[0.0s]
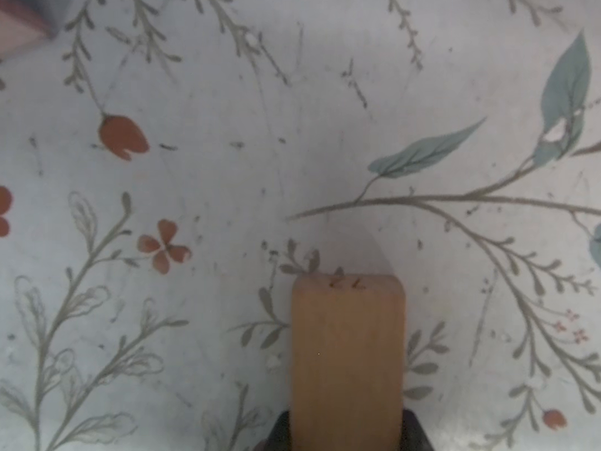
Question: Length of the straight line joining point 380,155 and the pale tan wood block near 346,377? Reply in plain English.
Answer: About 4.8 cm, straight-line.

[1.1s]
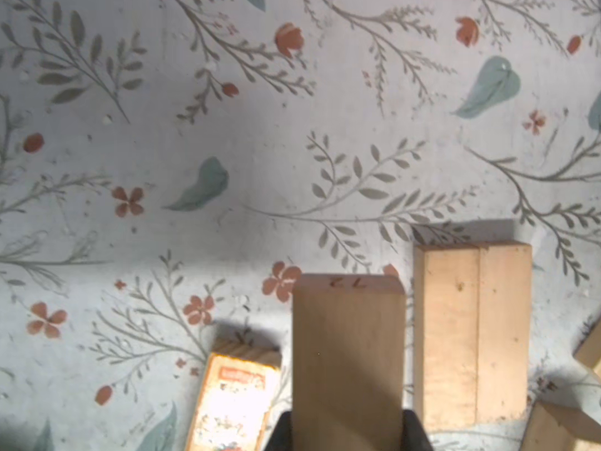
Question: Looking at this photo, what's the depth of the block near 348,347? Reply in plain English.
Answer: Close to 8.1 cm.

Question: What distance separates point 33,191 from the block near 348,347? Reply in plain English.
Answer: 14.0 cm or so.

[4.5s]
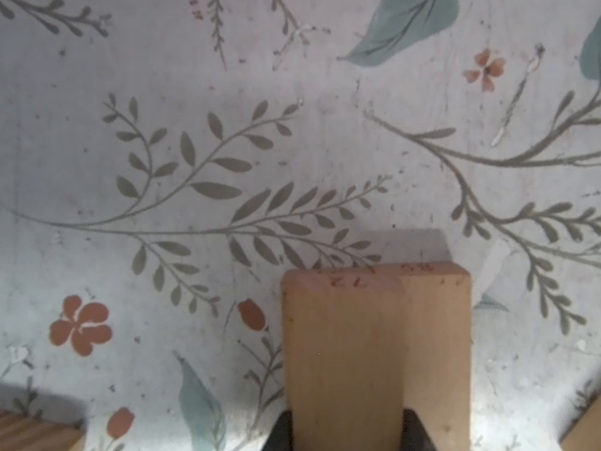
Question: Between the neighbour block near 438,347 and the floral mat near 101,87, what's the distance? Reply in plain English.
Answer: That's roughly 11.0 cm.

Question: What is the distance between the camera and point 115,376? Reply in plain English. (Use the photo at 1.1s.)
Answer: Roughly 16.7 cm from the viewpoint.

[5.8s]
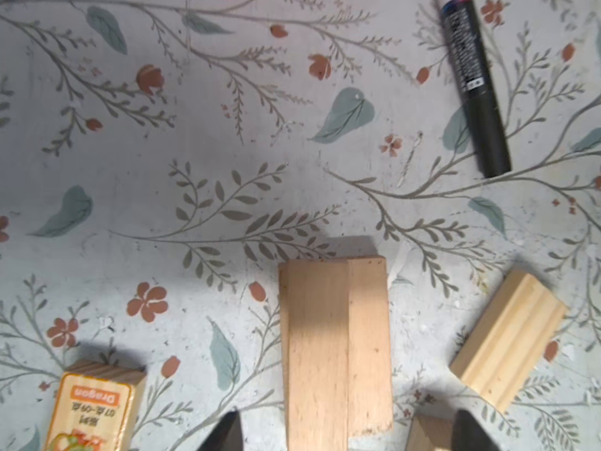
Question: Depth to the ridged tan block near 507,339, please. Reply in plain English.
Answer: The camera is 17.2 cm from the ridged tan block near 507,339.

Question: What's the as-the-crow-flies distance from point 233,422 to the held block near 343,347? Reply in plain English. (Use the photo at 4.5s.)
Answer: About 5.4 cm, straight-line.

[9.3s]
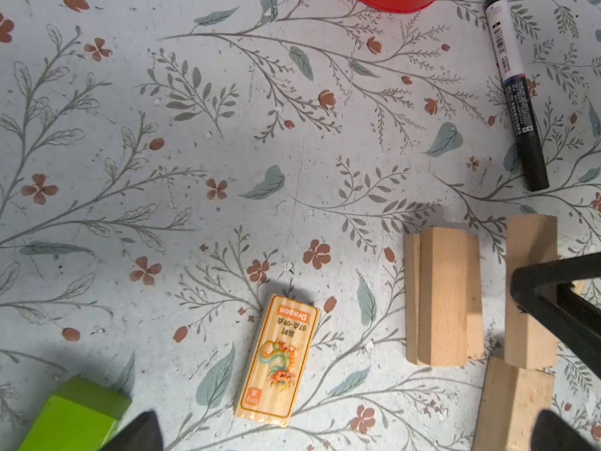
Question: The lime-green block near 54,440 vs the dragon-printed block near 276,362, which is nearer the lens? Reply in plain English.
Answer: It looks like the lime-green block is nearer.

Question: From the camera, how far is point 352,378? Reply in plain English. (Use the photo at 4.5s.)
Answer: The camera is 8.2 cm from point 352,378.

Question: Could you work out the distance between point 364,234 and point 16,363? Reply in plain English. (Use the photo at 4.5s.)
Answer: It's about 10.5 cm.

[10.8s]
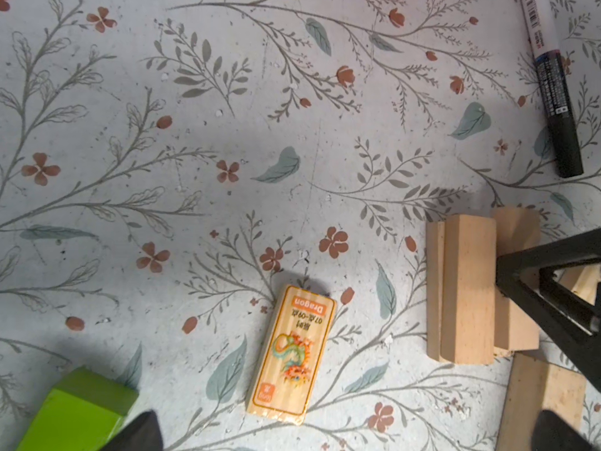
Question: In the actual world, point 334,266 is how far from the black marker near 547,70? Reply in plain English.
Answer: Best guess: 19.4 cm.

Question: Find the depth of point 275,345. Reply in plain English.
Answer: Roughly 18.9 cm.

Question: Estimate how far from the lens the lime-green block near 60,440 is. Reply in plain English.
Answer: Looks like 15.8 cm.

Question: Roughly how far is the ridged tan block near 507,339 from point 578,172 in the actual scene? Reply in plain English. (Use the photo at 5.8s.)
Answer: 9.6 cm

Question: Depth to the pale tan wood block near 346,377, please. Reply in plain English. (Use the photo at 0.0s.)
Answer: Around 8.2 cm.

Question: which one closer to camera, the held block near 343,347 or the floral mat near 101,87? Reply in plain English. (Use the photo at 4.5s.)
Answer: The held block is closer.

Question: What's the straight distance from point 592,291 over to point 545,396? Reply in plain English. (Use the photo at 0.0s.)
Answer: Roughly 2.8 cm in a straight line.

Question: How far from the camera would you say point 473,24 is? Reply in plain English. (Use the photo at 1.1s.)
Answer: 15.5 cm, roughly.

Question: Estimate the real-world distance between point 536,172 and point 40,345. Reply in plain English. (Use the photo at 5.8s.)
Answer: Estimated: 24.9 cm.

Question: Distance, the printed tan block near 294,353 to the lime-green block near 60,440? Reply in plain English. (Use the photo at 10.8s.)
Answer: Roughly 9.7 cm in a straight line.

